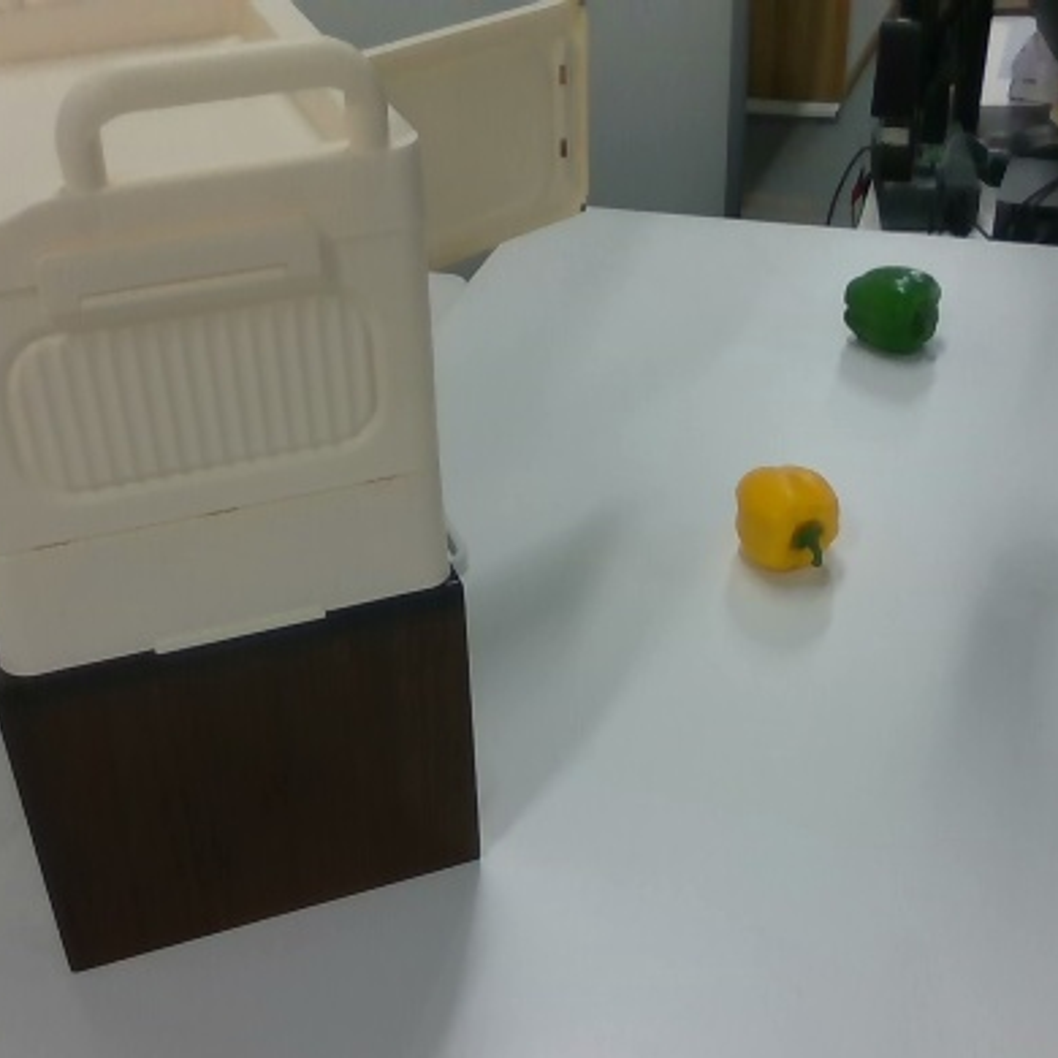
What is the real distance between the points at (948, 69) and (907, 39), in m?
0.109
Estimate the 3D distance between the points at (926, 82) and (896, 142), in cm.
4.0
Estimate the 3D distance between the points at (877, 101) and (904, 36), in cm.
4.2
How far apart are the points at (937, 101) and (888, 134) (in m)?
0.100
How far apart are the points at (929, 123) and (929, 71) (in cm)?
9.8
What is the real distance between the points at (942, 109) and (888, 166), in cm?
10.1
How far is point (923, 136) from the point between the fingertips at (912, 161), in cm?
4.4
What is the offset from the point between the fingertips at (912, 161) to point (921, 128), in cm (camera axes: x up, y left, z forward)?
3.2, -1.3, 3.0
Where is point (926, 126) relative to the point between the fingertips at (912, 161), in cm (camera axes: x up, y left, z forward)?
3.3, -1.6, 2.7
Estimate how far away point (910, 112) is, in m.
1.050
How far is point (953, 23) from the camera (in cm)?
108.9
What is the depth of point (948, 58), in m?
1.123
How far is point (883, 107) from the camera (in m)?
1.058
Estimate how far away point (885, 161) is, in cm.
109.0
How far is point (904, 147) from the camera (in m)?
1.080
